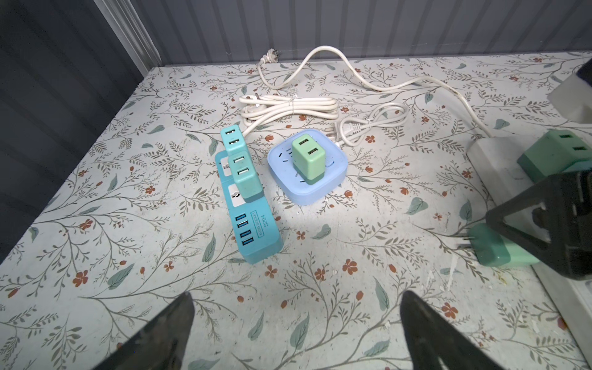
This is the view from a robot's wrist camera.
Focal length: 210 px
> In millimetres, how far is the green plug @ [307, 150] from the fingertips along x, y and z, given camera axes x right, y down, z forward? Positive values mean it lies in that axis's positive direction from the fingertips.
[13, -88, 148]
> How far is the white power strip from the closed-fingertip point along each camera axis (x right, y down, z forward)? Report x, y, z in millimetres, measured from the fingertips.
[267, -90, 185]
